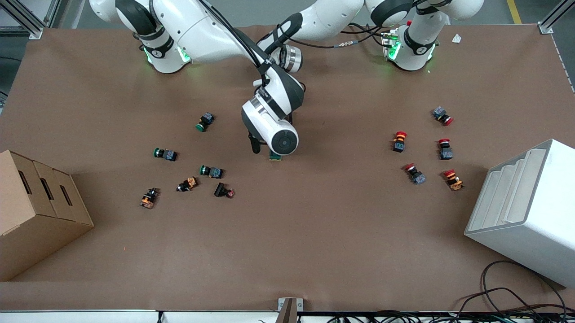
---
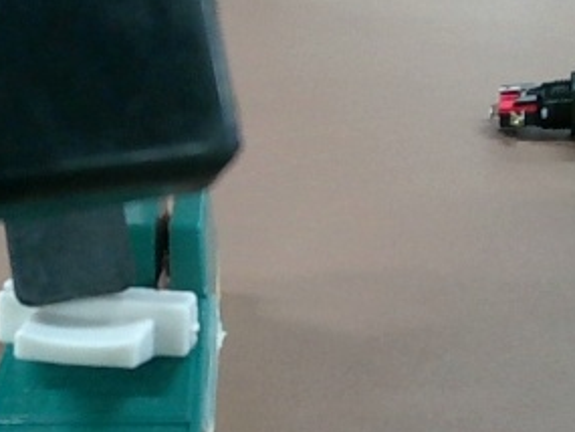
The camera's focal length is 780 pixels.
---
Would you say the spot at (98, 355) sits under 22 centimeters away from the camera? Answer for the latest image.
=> yes
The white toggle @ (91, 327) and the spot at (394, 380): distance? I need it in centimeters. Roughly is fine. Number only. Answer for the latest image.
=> 9
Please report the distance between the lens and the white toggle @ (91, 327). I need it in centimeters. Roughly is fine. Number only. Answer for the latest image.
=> 15
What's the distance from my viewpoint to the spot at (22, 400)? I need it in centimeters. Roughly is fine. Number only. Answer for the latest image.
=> 15
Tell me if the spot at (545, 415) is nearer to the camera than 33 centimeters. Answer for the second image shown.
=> yes
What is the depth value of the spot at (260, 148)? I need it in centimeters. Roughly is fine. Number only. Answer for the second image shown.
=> 35
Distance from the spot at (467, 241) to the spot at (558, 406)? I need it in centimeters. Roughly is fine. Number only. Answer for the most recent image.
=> 9
